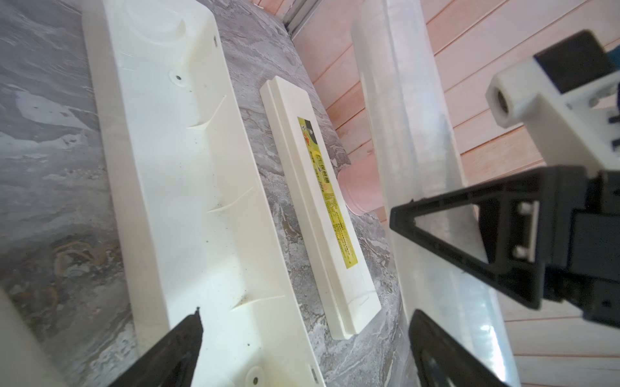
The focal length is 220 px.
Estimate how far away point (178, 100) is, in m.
0.218
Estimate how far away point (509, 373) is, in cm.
13.4
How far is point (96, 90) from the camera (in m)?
0.169
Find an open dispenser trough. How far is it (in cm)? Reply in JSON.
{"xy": [174, 151], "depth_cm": 19.9}
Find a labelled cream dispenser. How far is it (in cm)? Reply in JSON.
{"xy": [322, 200], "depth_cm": 28.5}
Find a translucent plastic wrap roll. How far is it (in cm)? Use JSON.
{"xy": [412, 134], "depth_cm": 16.6}
